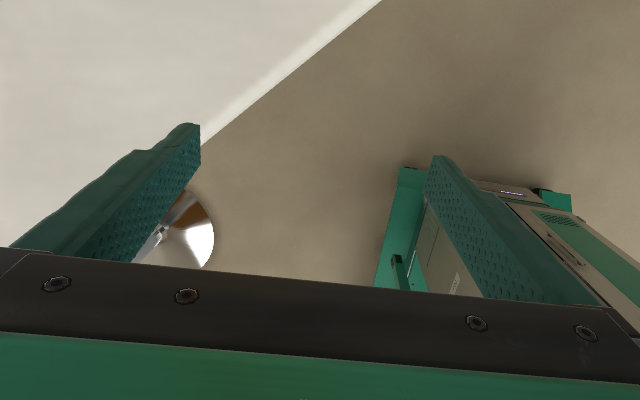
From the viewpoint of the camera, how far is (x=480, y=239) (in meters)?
0.144

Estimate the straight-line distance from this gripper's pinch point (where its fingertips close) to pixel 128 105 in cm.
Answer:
21.1

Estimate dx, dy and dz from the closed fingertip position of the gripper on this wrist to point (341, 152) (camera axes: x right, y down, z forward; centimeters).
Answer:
(7.5, -13.8, 103.5)

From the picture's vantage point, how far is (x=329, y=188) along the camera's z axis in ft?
4.257

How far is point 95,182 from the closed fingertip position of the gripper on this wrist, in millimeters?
112

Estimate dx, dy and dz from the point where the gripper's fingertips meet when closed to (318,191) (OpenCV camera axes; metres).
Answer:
(-0.003, -0.007, 1.098)

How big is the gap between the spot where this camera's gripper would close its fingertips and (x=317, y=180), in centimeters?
108.3

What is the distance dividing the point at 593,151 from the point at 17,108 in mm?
1437

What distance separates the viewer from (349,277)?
4.732 ft

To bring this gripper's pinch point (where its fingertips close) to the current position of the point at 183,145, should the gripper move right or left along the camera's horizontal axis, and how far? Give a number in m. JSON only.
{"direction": "left", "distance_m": 0.062}

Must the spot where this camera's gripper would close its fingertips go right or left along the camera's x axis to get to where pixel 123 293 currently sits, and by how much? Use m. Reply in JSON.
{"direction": "left", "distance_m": 0.035}

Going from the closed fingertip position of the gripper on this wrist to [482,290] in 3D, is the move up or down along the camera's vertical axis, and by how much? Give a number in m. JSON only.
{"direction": "down", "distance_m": 0.057}

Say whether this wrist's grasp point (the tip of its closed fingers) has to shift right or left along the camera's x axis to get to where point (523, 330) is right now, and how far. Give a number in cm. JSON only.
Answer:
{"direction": "right", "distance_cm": 4.4}

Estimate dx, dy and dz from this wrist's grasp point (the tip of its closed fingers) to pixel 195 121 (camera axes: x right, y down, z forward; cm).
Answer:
(-10.8, -4.6, 11.6)

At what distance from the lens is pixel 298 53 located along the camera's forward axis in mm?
296

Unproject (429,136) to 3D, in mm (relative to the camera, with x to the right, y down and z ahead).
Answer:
(359, -208, 1199)

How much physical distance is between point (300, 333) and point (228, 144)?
1251mm

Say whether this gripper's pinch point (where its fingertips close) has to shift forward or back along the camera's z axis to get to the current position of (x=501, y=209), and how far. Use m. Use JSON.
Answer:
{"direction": "back", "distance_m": 0.055}

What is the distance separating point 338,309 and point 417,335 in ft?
0.052

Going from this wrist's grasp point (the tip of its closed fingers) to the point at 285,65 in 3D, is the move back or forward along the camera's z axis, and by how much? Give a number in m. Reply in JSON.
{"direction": "forward", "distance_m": 0.093}
